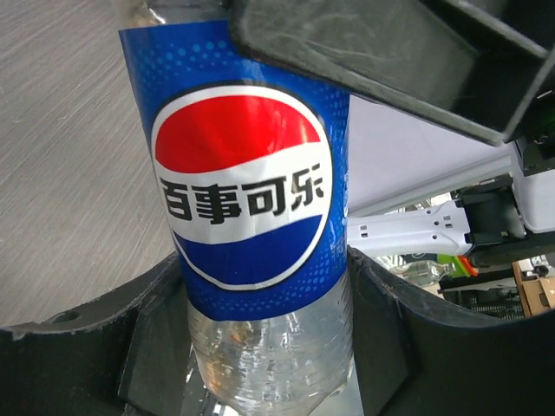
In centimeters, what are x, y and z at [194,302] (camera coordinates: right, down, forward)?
(-2.7, 3.0, 10.8)

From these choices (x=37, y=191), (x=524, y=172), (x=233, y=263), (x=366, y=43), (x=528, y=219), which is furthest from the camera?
(x=37, y=191)

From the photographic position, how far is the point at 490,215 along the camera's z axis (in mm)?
403

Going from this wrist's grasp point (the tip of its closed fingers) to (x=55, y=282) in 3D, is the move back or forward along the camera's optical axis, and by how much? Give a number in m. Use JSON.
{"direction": "forward", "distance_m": 0.207}

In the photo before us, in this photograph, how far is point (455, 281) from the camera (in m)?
3.04

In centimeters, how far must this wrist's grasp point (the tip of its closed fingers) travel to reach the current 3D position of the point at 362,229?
31.1

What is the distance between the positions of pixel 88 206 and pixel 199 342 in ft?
1.16

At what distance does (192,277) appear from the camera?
0.334 ft

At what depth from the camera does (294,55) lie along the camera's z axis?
0.197ft

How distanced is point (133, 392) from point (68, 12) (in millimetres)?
564

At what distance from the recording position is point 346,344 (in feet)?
0.40

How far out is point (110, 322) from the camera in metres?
0.07

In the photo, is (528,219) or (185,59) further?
(528,219)

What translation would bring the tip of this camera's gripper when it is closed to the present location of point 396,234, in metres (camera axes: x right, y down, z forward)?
(0.151, 0.013, 0.276)

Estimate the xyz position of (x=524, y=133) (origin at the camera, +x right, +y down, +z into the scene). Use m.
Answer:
(0.147, -0.045, 0.201)

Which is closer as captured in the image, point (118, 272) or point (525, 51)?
point (525, 51)

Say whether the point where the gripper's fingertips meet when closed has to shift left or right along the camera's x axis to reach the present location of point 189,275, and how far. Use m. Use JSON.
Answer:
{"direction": "left", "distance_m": 0.023}

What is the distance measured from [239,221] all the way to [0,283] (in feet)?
1.17

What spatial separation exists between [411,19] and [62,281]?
0.41m

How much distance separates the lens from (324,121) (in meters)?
0.08

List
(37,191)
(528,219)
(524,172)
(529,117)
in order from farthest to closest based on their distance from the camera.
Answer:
1. (37,191)
2. (528,219)
3. (524,172)
4. (529,117)

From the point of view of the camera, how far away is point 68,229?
0.38 metres

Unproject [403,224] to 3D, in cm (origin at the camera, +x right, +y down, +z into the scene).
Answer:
(15.8, 1.8, 43.0)

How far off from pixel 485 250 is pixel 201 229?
0.41m

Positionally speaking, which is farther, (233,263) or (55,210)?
(55,210)

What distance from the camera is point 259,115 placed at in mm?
73

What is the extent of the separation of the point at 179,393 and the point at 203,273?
0.05 metres
